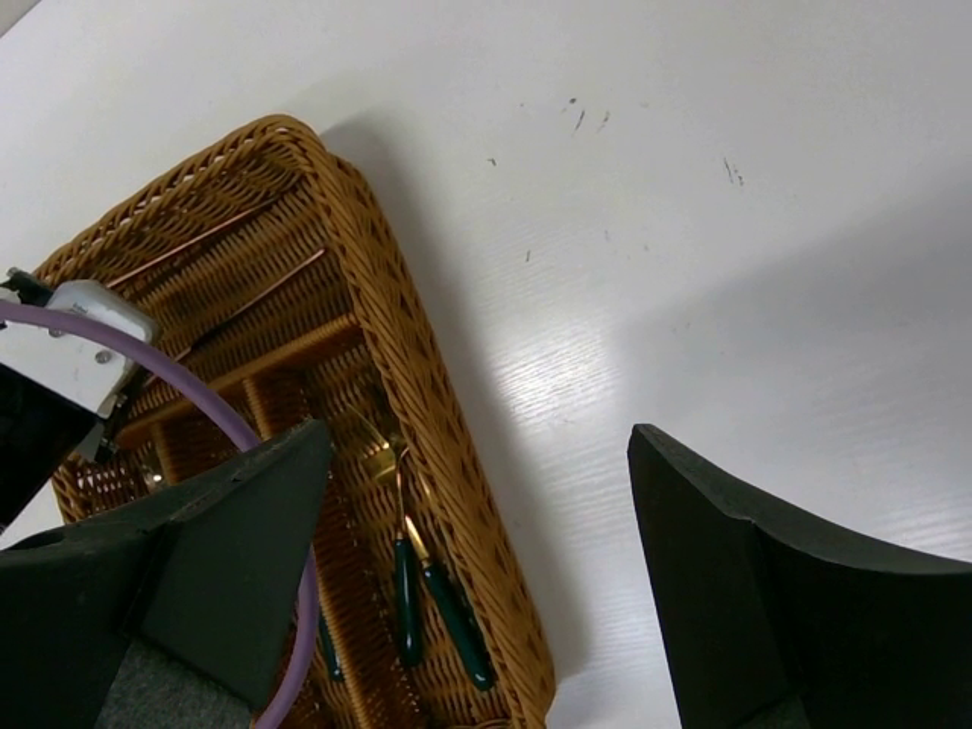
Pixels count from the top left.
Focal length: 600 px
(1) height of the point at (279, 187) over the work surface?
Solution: approximately 16mm
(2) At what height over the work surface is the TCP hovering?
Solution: approximately 199mm
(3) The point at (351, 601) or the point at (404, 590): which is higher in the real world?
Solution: the point at (351, 601)
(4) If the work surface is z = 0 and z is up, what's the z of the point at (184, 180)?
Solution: approximately 56mm
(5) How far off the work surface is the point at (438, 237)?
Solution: approximately 0mm
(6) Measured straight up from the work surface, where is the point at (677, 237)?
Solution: approximately 0mm
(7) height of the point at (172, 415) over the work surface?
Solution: approximately 51mm
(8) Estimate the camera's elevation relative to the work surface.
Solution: approximately 336mm
